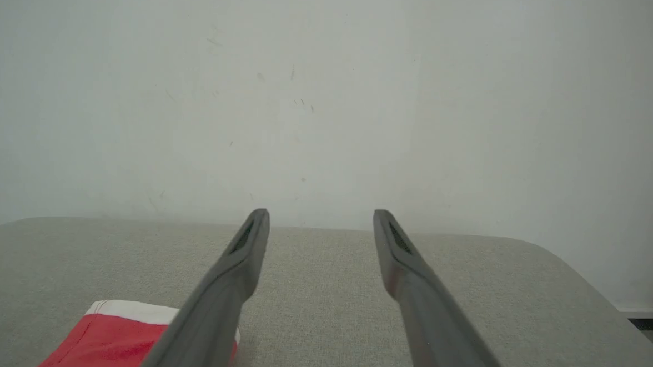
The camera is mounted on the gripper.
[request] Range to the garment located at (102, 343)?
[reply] 0.227 m.
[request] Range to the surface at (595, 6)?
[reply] 0.424 m.
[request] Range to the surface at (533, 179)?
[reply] 0.525 m.
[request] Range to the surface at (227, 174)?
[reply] 0.625 m.
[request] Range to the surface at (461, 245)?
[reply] 0.440 m.
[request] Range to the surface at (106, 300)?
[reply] 0.279 m.
